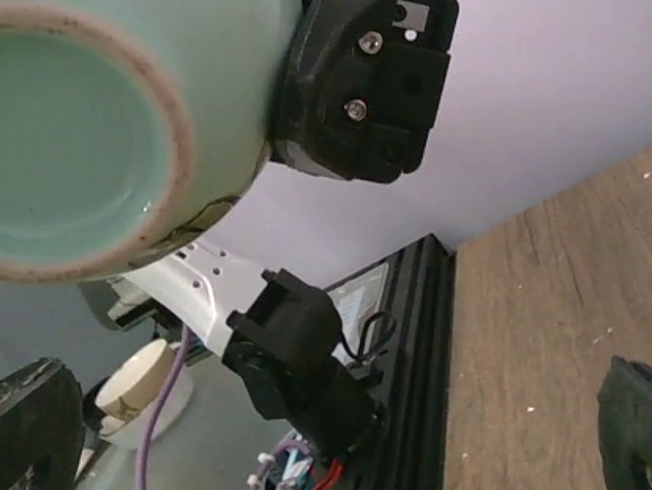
The mug @ (x=65, y=0) is the target. How far do I shift sideways and vertically to align? Reply in plain English. -> Needs 4.4 centimeters left and 5.5 centimeters up to point at the mug @ (x=65, y=0).
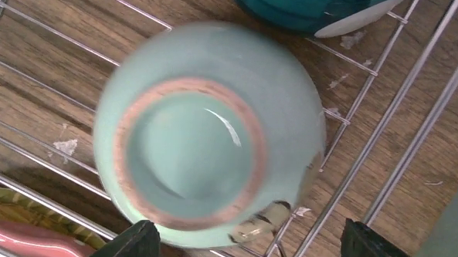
The pale mint ceramic bowl @ (x=210, y=133) is the target. How far do I shift sideways and vertically to align? Reply in plain English. -> Needs 1.4 centimeters left and 2.7 centimeters up to point at the pale mint ceramic bowl @ (x=210, y=133).
